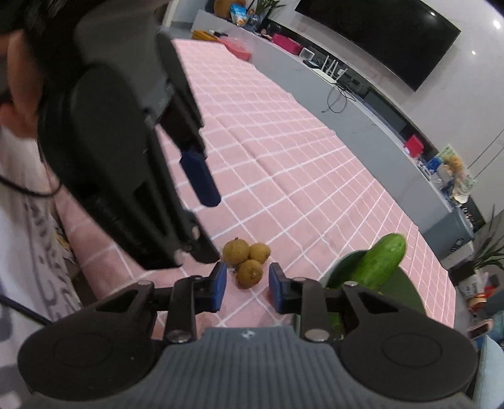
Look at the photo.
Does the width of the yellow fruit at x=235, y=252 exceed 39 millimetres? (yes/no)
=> No.
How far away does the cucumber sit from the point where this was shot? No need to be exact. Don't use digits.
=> One hundred ninety-five millimetres.
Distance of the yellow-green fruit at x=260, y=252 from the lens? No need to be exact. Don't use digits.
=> Two hundred forty-four millimetres.
